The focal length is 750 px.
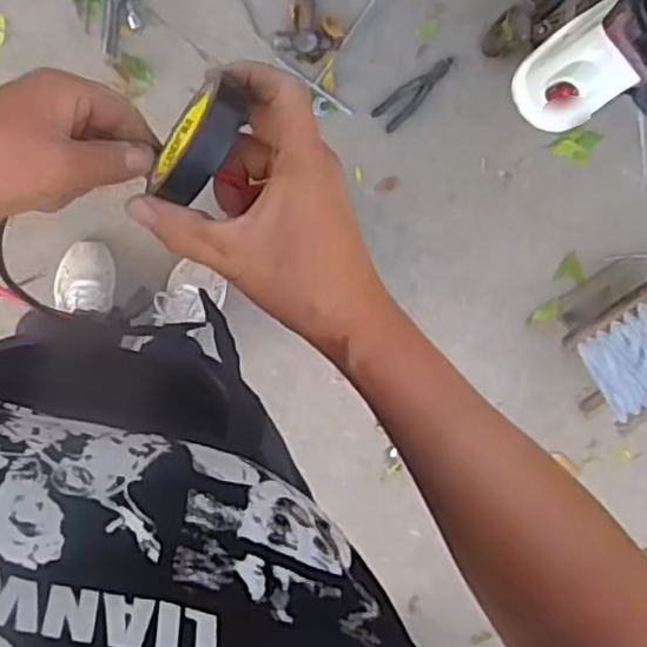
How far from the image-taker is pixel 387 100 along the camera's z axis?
4.471 feet

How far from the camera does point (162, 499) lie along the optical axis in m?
0.24

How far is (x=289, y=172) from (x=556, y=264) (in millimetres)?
1255

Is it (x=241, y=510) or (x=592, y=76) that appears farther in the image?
(x=592, y=76)

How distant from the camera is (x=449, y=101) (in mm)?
1391

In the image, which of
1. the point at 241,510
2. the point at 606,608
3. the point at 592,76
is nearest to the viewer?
the point at 241,510

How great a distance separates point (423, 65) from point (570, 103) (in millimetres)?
366

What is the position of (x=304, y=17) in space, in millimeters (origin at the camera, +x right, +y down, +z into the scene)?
(-33, -553, 1300)

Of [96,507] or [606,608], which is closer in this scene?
[96,507]

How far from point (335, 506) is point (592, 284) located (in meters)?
0.65

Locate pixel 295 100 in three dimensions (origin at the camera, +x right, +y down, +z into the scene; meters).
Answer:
(-0.013, -0.100, 0.326)

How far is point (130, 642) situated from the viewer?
0.21m

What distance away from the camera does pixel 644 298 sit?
1389 millimetres

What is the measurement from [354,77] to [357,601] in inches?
48.42

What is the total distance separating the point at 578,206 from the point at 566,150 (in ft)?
0.37

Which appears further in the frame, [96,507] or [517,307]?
[517,307]

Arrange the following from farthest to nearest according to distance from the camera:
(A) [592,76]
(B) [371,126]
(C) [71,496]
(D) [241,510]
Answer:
1. (B) [371,126]
2. (A) [592,76]
3. (D) [241,510]
4. (C) [71,496]

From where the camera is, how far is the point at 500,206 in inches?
57.31

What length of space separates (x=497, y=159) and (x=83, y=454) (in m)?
1.30

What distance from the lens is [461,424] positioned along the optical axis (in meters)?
0.36

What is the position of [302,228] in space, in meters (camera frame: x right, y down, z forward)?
(-0.010, -0.043, 0.331)

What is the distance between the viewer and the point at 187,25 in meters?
1.31

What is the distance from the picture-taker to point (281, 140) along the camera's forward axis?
32.9cm
